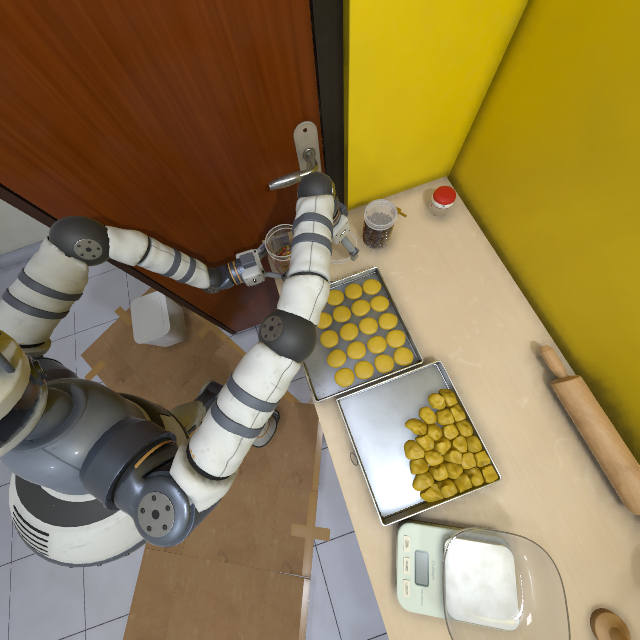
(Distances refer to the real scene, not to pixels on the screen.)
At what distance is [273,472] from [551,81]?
1573 millimetres

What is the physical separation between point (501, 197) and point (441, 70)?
12.55 inches

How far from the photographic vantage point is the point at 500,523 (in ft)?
1.779

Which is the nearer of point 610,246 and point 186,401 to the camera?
point 610,246

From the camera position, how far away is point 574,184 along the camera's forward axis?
49.3cm

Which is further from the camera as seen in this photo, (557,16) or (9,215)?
(9,215)

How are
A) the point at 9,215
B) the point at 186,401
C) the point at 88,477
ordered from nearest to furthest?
1. the point at 88,477
2. the point at 186,401
3. the point at 9,215

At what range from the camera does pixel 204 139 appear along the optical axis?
52.3 centimetres

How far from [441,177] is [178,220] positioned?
0.782 meters

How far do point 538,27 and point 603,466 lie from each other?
842 millimetres

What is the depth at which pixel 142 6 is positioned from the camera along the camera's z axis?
1.146 ft

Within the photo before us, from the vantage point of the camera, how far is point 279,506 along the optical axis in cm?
124.0

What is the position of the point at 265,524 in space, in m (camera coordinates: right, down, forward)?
(-0.255, 0.958, 1.223)

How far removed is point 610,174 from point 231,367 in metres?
1.509

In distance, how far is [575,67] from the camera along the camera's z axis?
432mm

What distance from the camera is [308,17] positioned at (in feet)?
1.351

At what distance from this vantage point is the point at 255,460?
130.9cm

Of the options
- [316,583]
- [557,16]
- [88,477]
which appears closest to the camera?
[88,477]

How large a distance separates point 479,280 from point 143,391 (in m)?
1.694

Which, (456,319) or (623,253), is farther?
(456,319)

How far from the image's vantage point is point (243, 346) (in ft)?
4.906

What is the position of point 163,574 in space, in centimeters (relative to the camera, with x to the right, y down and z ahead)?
(-72.1, 117.2, 120.2)

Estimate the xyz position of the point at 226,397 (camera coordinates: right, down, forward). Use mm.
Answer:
(-131, 109, 367)
